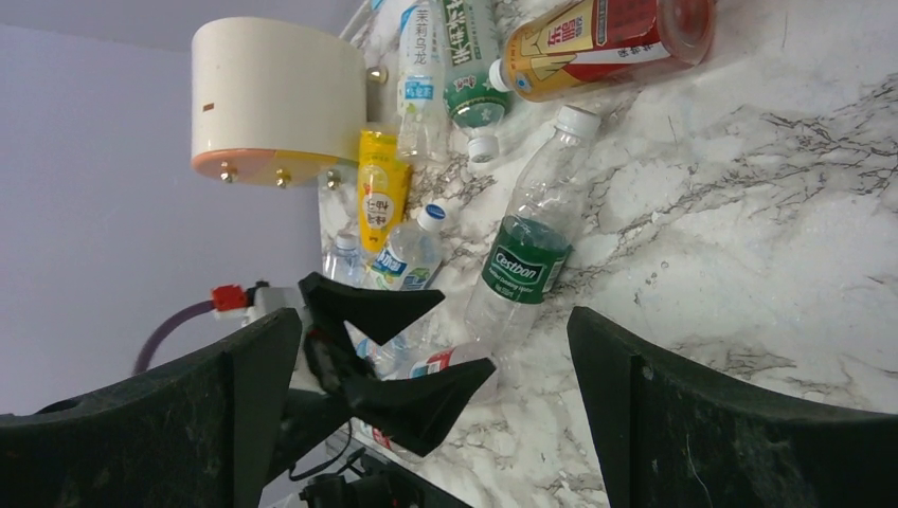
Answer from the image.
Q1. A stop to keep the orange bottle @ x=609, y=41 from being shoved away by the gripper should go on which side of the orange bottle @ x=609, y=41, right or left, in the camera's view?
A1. right

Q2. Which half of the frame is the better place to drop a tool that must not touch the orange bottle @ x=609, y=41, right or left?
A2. left

